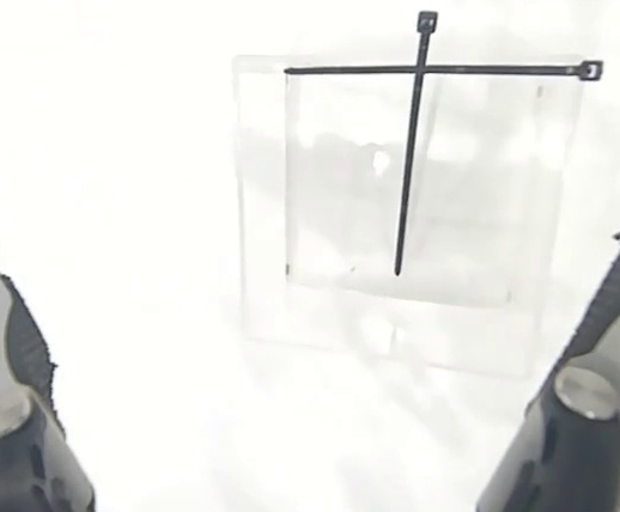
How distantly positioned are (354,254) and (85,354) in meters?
0.145

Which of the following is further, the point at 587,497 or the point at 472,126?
the point at 472,126

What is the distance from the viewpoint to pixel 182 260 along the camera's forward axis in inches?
8.96

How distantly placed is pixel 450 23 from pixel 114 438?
9.59 inches

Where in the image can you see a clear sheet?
(487, 208)

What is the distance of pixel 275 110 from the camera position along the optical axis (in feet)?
0.640

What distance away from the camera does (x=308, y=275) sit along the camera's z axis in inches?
8.46

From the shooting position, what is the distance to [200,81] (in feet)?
0.650

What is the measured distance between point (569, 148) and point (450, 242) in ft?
0.161

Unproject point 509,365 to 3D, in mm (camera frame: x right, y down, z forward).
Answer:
(77, 40, 207)

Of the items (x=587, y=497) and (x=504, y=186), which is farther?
(x=504, y=186)

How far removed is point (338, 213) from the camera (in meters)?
0.203

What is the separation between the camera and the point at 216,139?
205 mm

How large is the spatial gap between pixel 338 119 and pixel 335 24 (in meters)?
0.031

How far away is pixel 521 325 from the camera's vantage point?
200mm

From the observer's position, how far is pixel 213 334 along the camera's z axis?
237 mm

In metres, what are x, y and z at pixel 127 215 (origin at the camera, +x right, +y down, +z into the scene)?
(-0.075, -0.019, 0.227)
